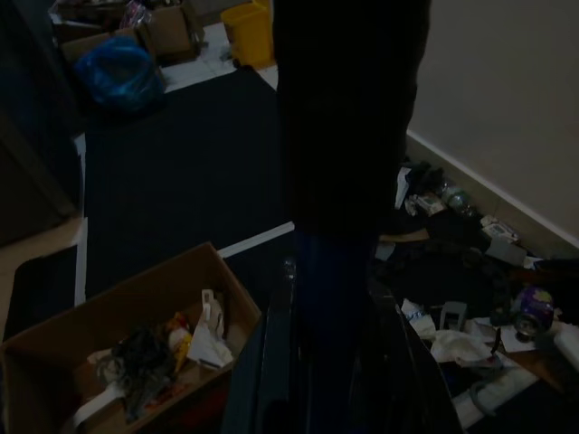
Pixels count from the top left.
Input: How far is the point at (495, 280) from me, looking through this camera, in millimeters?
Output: Its depth is about 832 millimeters.
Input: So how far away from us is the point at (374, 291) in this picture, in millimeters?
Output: About 85 millimeters.
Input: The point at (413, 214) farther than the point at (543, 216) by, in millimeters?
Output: Estimated 195 millimeters.
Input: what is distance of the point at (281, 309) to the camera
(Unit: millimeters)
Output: The camera is 79 millimeters from the point at (281, 309).
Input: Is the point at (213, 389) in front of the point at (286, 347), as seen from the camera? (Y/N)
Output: N
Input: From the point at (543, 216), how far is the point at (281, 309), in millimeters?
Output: 976 millimeters or so.
